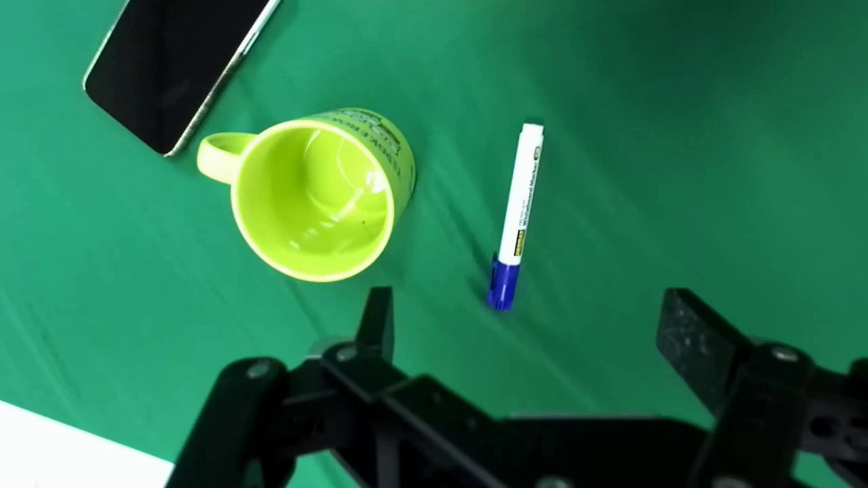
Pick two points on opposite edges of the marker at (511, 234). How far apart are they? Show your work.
Real size ≈ 13.3 cm
Edges: (497, 309), (534, 123)
Size in the image = √((534 - 497)² + (309 - 123)²) = 190 px
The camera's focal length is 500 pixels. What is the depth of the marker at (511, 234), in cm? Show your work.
Distance = focal length · real size / size in the image = 500 · 13.3 / 190 = 35.0 cm
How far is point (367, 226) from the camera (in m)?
0.334
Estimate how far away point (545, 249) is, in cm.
35.3
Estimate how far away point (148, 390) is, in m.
0.427
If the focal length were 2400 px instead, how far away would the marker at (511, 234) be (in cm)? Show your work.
Distance = focal length · real size / size in the image = 2400 · 13.3 / 190 = 168.0 cm
